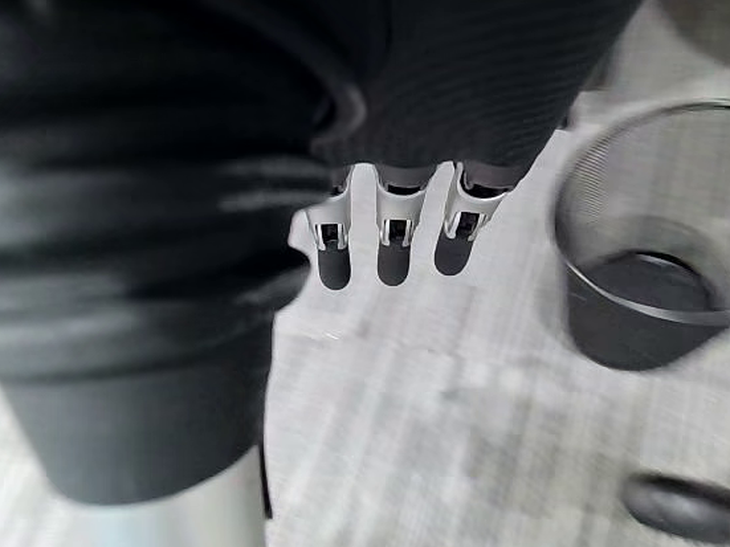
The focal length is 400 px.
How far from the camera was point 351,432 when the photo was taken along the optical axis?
0.61 metres

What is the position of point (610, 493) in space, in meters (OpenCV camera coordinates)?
(0.303, 0.272, 0.469)

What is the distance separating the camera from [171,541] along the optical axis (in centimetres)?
6.2

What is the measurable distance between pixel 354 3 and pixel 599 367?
0.61 m

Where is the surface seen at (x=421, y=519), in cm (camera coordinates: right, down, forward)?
(7.8, 33.9, 52.7)

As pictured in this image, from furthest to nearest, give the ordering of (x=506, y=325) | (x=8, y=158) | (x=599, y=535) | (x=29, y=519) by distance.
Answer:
(x=29, y=519) > (x=506, y=325) > (x=599, y=535) > (x=8, y=158)

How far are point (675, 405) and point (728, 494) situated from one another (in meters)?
0.11

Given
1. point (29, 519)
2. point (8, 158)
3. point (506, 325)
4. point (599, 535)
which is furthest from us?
point (29, 519)

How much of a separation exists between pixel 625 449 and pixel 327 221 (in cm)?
53.9

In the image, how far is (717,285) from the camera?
511 mm

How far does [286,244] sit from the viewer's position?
0.233ft

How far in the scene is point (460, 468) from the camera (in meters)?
0.54

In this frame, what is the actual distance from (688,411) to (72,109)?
2.107 ft

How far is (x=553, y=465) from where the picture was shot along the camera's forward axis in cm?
50.2

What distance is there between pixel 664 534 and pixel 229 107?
2.042 feet

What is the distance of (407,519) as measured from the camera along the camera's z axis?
533 mm

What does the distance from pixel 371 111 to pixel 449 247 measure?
104 mm

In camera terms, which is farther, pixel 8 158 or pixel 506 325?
pixel 506 325

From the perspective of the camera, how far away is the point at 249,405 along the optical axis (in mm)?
69

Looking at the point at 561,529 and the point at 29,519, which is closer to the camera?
the point at 561,529

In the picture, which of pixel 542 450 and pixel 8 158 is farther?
pixel 542 450

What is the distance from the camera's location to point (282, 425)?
669 millimetres

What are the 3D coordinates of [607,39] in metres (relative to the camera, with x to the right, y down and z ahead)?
(0.037, -0.036, 0.063)
